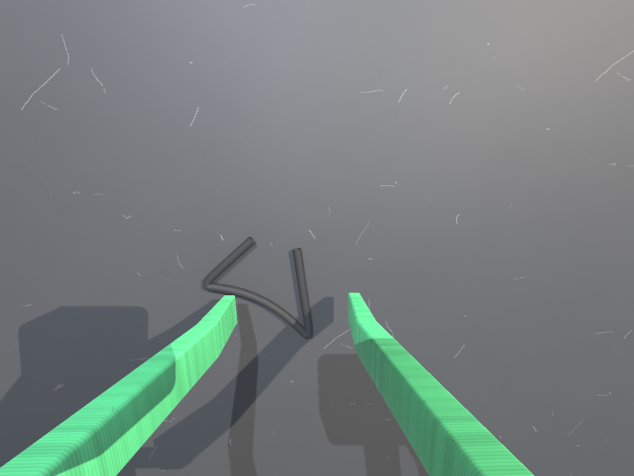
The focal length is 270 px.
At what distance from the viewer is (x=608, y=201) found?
11.8 cm

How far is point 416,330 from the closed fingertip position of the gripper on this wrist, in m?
0.061

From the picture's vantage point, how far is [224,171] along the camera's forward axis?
0.112 metres

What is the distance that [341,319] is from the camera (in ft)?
0.419

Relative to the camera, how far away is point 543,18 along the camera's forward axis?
0.102 meters

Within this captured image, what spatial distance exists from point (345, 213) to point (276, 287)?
0.045 m

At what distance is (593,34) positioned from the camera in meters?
0.103

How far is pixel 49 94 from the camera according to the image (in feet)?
0.342

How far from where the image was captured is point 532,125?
0.110 metres

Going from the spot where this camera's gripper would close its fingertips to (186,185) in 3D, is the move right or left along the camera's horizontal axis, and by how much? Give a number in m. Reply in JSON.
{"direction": "left", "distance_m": 0.044}

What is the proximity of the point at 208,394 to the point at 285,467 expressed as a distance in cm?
6.0

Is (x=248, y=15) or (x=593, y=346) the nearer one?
(x=248, y=15)

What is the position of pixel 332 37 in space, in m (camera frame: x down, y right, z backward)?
(-0.074, 0.006, -0.102)

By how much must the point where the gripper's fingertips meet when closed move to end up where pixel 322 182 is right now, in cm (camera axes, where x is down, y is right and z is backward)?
(-5.2, 1.3, -0.1)

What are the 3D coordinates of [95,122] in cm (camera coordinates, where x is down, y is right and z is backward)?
(-4.5, -8.6, -10.7)

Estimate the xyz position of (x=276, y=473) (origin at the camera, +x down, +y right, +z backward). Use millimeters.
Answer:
(127, -22, -148)

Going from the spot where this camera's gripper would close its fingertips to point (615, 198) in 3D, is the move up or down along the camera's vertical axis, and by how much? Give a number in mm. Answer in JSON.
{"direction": "up", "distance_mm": 46}

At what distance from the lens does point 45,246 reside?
0.117m

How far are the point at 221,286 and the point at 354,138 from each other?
0.084 m

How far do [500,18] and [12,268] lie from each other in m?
0.222

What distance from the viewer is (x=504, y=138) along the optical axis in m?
0.111

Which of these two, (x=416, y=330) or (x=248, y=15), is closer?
(x=248, y=15)

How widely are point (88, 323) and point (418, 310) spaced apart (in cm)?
15.2

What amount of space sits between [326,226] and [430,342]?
76 millimetres

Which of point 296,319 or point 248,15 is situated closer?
point 248,15
